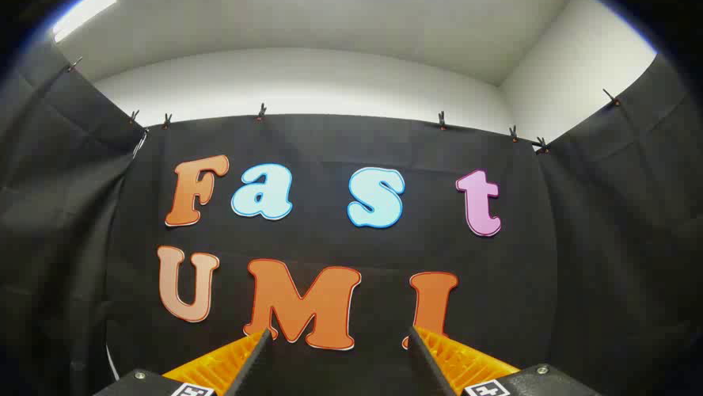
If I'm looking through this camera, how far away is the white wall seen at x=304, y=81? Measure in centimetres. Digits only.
142.7
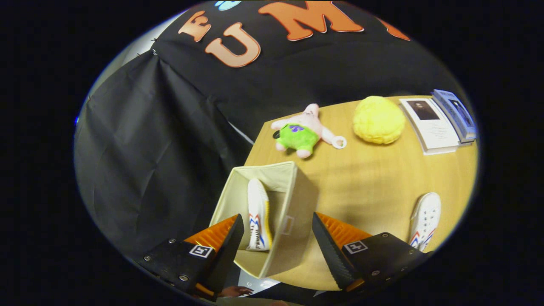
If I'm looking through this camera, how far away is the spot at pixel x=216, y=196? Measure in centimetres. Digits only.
85.8
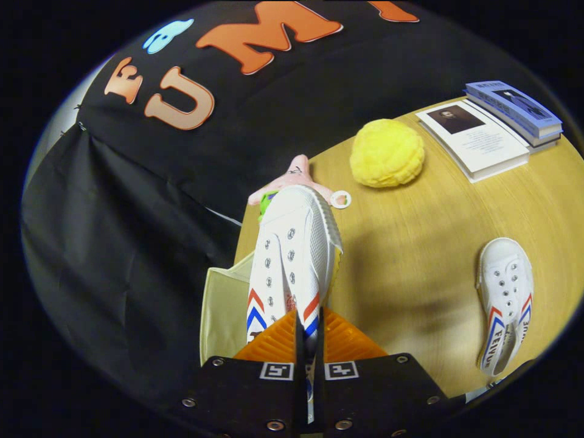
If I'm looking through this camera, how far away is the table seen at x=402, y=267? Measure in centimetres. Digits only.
28.4
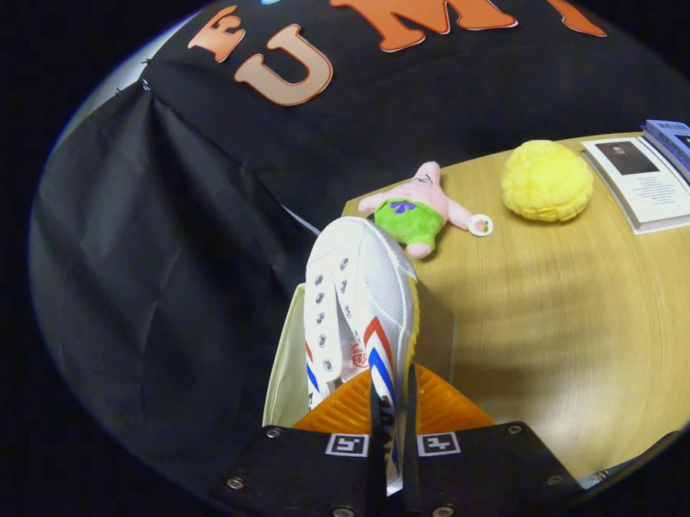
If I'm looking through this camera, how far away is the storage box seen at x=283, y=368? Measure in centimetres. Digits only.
29.6
